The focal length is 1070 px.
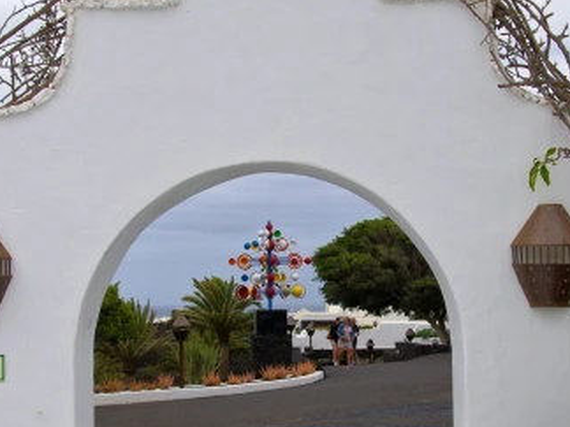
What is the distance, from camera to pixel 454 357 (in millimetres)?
6689

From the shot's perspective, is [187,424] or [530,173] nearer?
[530,173]

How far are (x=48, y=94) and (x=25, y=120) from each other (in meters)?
0.22

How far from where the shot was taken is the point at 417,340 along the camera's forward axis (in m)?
35.6

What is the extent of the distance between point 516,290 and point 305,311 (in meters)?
44.4

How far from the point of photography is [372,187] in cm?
644

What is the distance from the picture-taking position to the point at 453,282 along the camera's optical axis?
6.38 meters

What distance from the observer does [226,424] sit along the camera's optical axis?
52.6ft

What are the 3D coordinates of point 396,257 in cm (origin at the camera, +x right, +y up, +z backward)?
(416, -164, -3976)

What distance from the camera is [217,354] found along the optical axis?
74.9 ft

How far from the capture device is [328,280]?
44.0m

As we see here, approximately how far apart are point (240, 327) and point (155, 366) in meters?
2.15

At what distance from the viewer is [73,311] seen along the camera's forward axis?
648cm

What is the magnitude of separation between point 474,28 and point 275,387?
1591 centimetres

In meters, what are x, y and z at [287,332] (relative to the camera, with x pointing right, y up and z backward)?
(0.06, -2.86, -25.42)

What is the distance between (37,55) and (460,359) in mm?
3449

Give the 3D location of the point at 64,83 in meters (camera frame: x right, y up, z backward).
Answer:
(-1.36, 0.80, -6.62)

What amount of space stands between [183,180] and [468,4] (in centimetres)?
203

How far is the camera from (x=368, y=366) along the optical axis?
26.7 m
